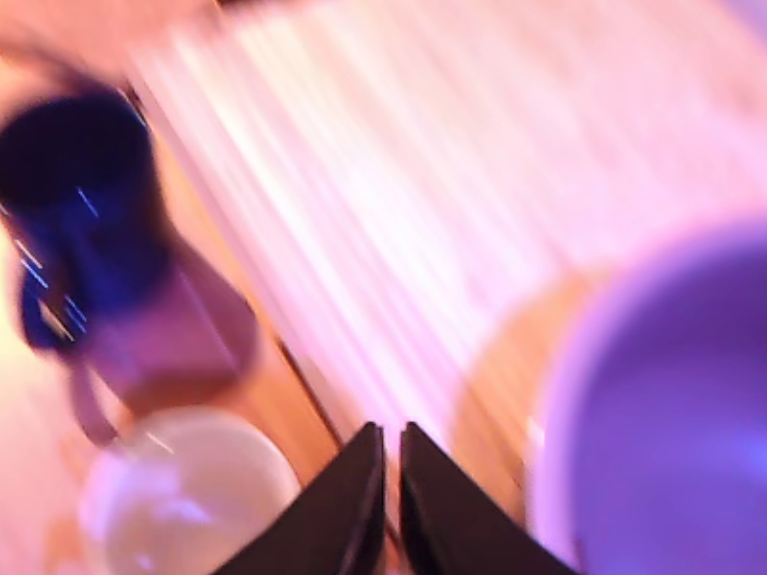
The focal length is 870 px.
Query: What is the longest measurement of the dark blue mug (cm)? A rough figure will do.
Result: 12 cm
